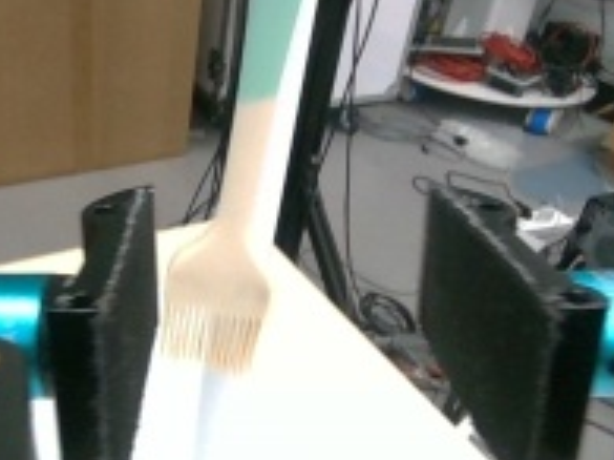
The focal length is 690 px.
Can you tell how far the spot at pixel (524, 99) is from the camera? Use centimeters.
273.9 centimeters.
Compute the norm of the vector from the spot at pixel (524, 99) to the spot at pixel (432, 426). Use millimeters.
2435 millimeters.
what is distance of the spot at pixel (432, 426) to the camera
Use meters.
0.508 meters.
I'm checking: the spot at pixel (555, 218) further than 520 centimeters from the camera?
No.
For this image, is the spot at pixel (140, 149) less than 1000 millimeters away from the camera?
No.
